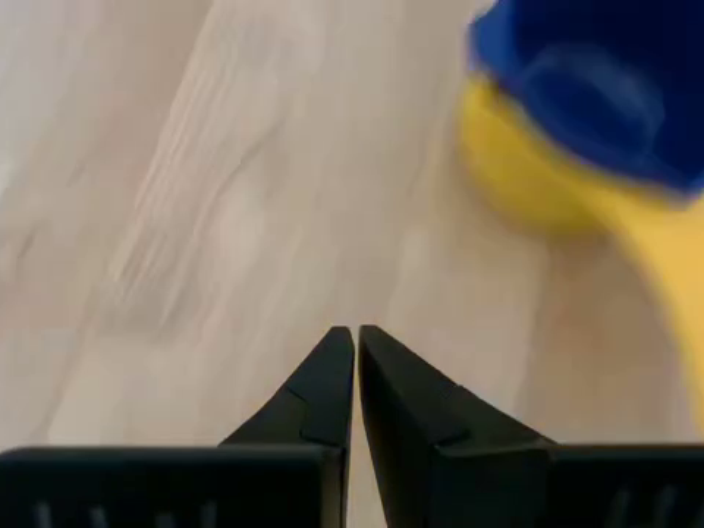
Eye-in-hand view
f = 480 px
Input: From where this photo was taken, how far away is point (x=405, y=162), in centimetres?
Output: 17.3
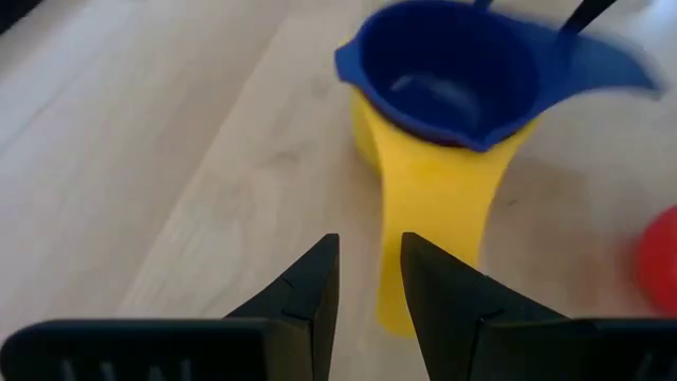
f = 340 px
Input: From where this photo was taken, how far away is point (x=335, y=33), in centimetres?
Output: 22.6
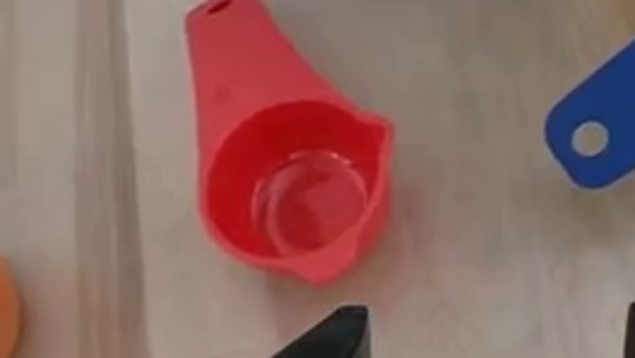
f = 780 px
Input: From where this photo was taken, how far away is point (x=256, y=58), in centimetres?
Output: 26.9
